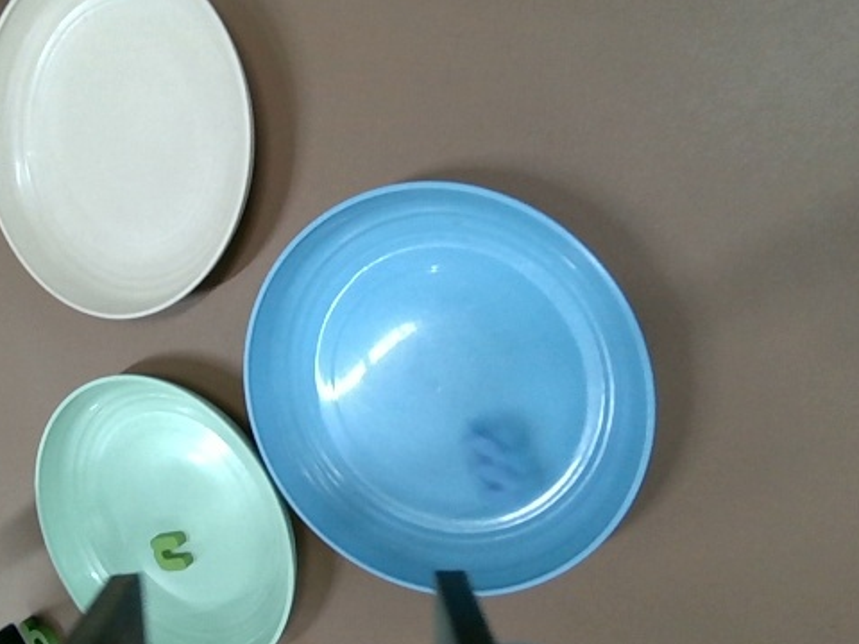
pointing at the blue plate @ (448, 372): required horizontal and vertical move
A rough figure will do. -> Right: 66 mm and up: 27 mm.
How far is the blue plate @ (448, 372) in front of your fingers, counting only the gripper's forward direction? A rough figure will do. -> Around 170 mm.
